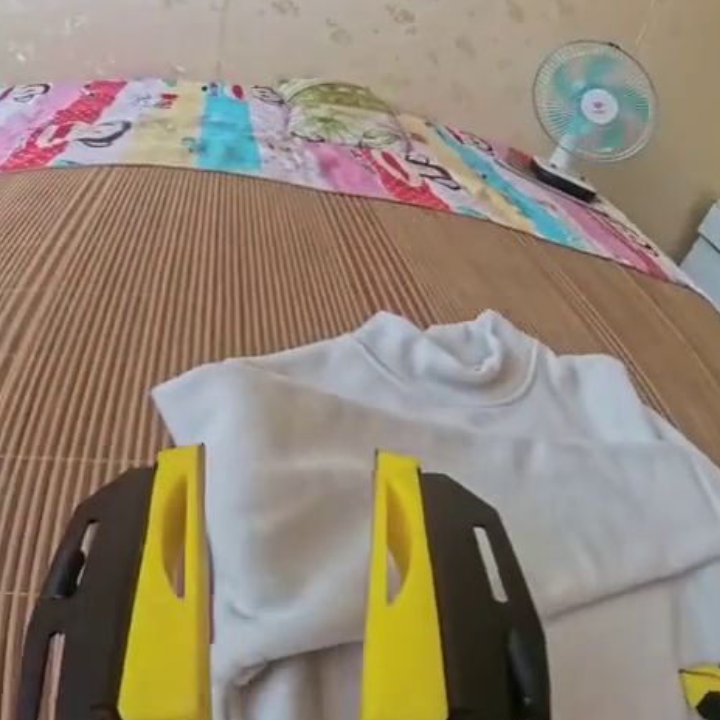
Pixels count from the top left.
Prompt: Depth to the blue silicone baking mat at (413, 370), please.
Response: no blue silicone baking mat in this image

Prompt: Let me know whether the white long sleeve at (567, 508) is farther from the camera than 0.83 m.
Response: nope

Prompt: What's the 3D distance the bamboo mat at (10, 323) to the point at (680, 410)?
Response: 0.866 m

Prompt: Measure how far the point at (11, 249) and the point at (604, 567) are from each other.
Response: 0.692 m

